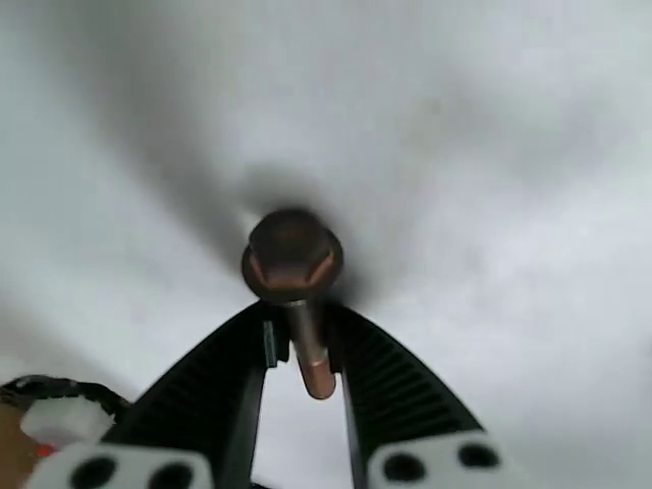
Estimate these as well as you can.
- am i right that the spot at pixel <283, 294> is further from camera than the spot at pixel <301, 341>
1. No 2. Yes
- 1
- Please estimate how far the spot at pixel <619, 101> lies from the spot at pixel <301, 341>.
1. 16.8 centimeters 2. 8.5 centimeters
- 2
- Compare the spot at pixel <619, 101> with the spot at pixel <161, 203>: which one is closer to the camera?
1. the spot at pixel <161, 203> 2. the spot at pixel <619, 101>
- 2
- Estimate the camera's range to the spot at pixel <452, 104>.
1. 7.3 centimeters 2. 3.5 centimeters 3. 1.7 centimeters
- 1
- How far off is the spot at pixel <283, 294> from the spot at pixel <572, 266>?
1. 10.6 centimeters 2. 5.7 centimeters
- 2
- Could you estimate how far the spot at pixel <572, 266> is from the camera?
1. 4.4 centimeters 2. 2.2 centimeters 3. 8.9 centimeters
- 3
